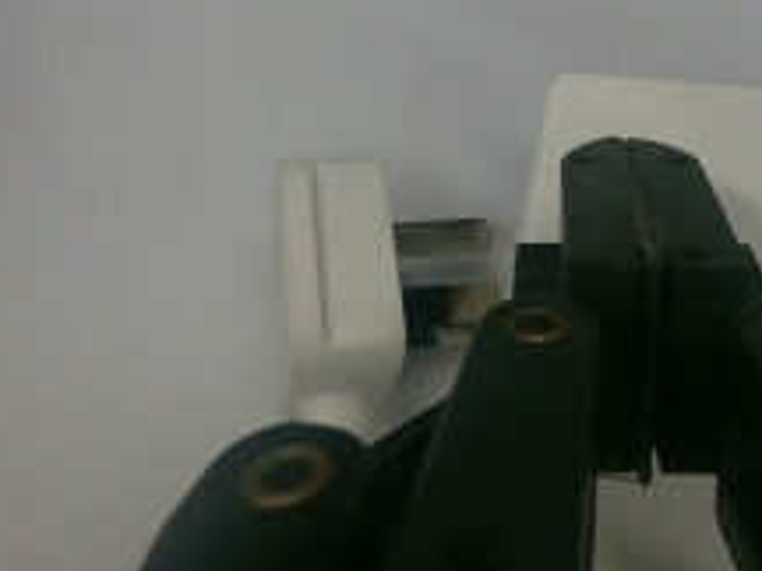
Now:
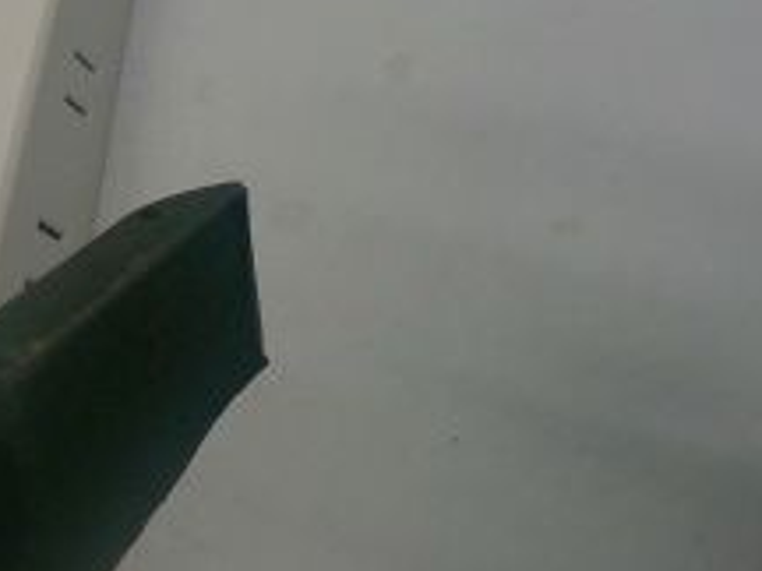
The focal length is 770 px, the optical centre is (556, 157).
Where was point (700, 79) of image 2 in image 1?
out of view
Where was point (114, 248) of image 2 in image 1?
on the gripper
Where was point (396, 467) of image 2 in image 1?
out of view
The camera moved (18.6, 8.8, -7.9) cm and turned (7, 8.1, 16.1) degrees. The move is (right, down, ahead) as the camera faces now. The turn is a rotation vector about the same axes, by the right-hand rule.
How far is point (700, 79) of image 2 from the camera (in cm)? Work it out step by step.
Same point in image 1: out of view, so can't triangulate
Depth ≈ 17.1 cm
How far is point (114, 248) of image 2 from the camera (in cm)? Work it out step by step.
Same point in image 1: it moves with the camera, so can't triangulate
Depth ≈ 7.3 cm
